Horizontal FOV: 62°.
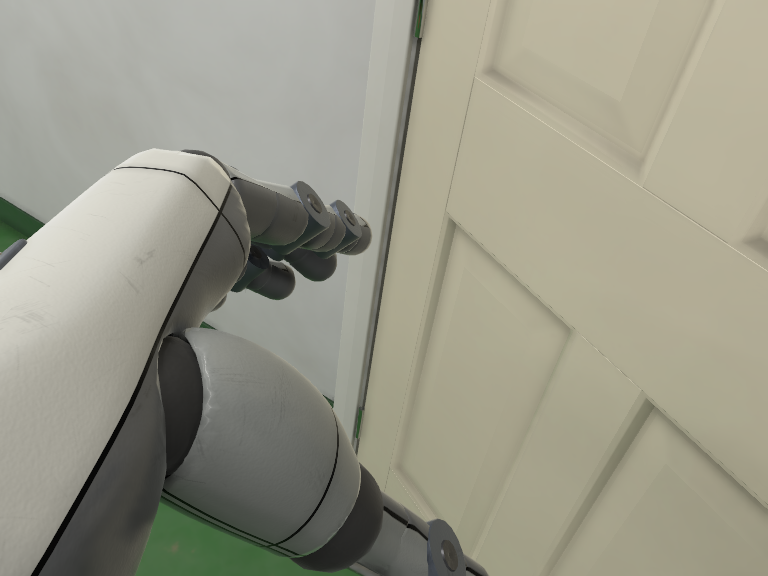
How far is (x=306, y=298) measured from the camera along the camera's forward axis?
52.59 inches

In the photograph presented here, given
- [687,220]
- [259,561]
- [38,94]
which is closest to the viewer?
[687,220]

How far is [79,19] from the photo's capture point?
1280 mm

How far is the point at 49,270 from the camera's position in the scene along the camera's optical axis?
92 millimetres

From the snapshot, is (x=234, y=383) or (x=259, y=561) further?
(x=259, y=561)

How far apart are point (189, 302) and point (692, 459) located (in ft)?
2.02

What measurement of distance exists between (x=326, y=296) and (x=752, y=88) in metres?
0.93

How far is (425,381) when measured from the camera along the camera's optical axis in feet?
3.32

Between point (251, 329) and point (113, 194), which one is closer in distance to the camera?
point (113, 194)

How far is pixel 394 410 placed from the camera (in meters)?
1.11

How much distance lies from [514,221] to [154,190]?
629 millimetres

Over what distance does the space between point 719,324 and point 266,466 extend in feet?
1.72

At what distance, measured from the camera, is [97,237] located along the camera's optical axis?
0.10m

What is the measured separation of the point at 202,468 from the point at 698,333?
0.55 meters

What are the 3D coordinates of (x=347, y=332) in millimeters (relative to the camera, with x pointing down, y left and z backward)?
(77, 64, -1111)

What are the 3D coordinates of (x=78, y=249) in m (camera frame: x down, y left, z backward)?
(-0.006, 0.047, -0.097)

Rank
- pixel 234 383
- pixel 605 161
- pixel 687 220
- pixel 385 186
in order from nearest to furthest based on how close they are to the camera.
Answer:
1. pixel 234 383
2. pixel 687 220
3. pixel 605 161
4. pixel 385 186

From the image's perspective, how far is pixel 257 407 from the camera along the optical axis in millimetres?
99

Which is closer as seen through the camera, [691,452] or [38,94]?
[691,452]

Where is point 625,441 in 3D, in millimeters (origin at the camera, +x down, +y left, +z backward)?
(161, -254, -670)

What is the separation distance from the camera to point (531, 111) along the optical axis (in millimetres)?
648

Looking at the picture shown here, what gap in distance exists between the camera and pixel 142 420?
0.08 metres

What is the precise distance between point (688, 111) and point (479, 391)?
0.48 m
